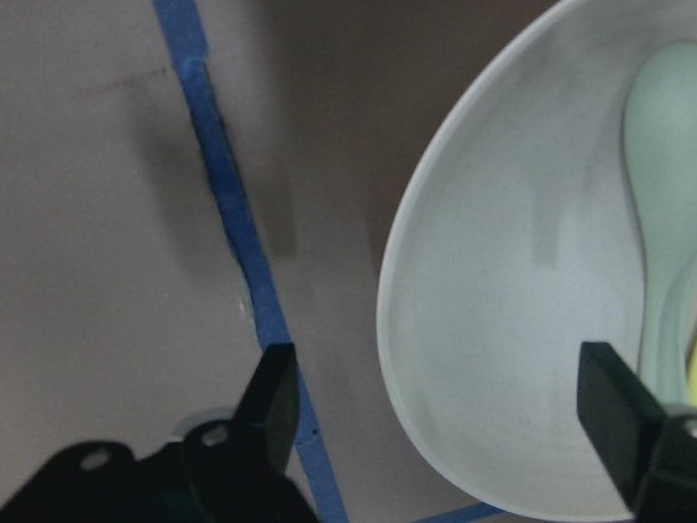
Q1. Sideways bump of the spoon at (681, 120) with the gripper: leading edge is right or left, camera view?
A1. Right

Q2. To keep clear of the spoon at (681, 120), which way should the gripper head, right or left, from the camera's view?
A2. Left

